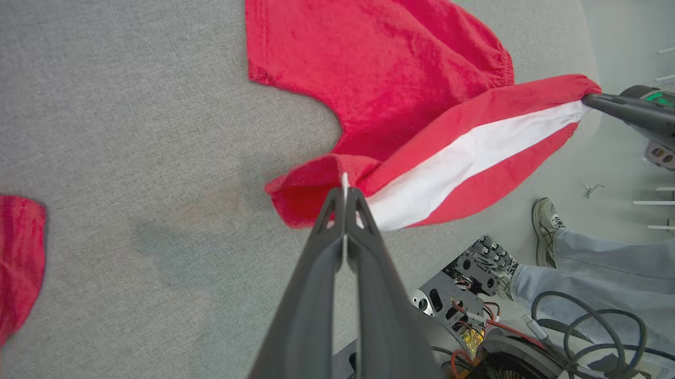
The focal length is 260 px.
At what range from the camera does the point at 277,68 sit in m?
0.24

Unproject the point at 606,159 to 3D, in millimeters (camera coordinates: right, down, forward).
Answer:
(1256, -114, 1138)

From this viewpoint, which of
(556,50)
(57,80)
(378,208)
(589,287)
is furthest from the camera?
(589,287)

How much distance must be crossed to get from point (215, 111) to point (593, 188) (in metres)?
1.59

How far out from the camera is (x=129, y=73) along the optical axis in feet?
0.65

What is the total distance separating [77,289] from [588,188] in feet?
5.40

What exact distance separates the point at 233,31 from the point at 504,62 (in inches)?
13.14

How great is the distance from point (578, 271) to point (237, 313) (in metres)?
1.12

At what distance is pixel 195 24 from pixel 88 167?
145 mm

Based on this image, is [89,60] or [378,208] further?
[89,60]

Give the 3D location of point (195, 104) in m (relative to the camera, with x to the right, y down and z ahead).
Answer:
(-0.119, -0.067, 0.215)

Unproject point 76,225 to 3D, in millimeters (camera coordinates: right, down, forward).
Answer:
(-196, 31, 185)

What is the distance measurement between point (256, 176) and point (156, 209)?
82mm

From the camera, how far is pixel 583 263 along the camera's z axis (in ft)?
2.80

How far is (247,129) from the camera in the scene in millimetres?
230

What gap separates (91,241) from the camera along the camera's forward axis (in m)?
0.19

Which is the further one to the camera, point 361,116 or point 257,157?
point 361,116

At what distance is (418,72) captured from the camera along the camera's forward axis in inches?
11.49

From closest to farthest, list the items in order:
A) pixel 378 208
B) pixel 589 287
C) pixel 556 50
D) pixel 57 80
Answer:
pixel 378 208, pixel 57 80, pixel 556 50, pixel 589 287

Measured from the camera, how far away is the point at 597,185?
114.9 cm

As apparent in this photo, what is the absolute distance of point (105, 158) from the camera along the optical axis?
192 millimetres

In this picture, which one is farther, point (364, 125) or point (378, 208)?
point (364, 125)

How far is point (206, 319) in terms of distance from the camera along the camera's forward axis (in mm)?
223
